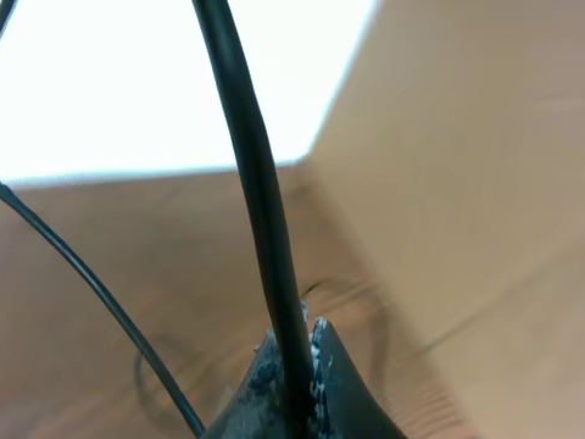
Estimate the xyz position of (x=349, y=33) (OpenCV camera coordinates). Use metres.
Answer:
(0.086, -0.281, 0.593)

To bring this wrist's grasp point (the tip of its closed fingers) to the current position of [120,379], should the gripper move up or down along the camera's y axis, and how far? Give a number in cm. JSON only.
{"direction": "down", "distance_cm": 13.7}

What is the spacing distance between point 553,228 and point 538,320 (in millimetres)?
108

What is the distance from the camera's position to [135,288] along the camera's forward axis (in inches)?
19.49

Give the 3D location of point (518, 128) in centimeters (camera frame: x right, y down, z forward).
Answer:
(25.1, -10.1, 43.3)

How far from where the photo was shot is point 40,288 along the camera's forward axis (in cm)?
45.4

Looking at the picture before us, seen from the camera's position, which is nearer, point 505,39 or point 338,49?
point 505,39

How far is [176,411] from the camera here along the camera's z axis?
42.2 cm

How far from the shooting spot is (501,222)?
1.532 feet

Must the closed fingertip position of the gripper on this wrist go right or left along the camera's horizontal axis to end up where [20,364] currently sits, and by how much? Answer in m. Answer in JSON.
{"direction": "left", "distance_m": 0.276}

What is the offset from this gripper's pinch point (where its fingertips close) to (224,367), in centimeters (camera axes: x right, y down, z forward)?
(-8.1, 14.2, 37.6)

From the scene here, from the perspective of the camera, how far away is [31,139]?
49.4 cm

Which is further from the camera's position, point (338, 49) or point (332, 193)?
point (332, 193)

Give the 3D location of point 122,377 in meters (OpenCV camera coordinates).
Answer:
(-0.183, 0.170, 0.425)

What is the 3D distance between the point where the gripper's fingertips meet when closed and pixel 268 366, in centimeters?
1.9

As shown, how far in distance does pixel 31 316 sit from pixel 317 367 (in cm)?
46.7

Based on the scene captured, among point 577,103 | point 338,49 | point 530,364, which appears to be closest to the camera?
point 577,103

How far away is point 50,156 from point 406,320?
1.847ft

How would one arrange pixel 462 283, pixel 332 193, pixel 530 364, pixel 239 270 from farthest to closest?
pixel 332 193 > pixel 239 270 > pixel 462 283 > pixel 530 364

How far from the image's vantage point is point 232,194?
0.66 metres

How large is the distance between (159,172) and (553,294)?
0.56 m

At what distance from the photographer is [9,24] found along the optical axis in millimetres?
392

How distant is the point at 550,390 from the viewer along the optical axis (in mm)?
446

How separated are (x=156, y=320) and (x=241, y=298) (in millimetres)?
115

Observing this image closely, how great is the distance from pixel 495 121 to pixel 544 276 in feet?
0.60

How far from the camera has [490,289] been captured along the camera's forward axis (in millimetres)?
490

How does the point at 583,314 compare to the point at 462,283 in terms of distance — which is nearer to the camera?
the point at 583,314
